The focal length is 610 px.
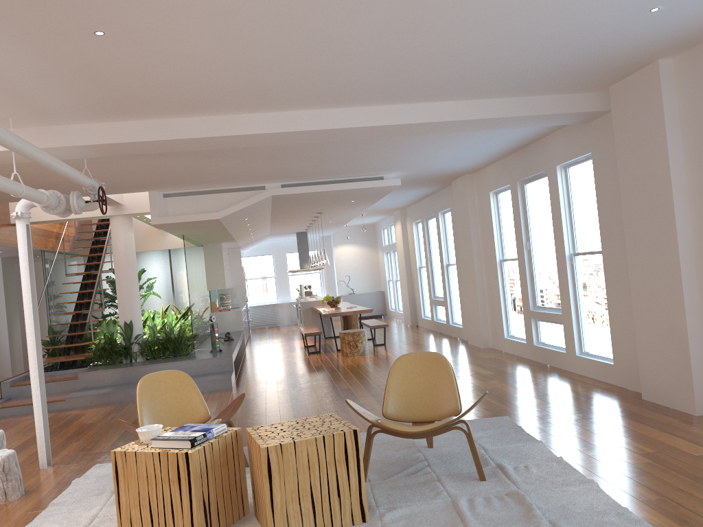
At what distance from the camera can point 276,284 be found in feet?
59.6

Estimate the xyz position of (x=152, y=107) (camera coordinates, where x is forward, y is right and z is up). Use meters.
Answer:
(4.69, -1.53, 1.20)

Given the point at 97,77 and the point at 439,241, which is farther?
the point at 439,241

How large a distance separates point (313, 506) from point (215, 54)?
107 inches

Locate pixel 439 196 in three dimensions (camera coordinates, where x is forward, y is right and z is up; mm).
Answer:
(11314, 1639, 1244)

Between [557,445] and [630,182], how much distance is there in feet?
7.88

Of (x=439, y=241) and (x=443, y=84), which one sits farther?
(x=439, y=241)

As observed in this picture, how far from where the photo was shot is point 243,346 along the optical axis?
12.9 metres

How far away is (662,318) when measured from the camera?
16.5ft

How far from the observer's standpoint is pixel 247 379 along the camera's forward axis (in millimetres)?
8728

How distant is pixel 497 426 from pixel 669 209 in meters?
2.21

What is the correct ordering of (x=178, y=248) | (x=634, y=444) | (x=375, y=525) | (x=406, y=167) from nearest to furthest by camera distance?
(x=375, y=525)
(x=634, y=444)
(x=406, y=167)
(x=178, y=248)

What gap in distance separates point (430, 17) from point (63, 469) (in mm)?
4476

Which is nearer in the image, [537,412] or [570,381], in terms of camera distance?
[537,412]

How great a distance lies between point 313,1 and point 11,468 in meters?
3.81

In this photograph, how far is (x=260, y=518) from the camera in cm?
341

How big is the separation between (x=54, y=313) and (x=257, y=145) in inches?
249

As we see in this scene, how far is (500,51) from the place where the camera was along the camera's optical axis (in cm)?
420

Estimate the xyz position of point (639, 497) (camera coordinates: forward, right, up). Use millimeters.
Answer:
(3329, 1575, -1278)

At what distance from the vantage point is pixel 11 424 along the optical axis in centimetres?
714

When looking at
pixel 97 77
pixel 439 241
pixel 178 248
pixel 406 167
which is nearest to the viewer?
pixel 97 77

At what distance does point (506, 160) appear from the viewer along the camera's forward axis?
26.7 feet

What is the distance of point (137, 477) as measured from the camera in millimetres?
3349
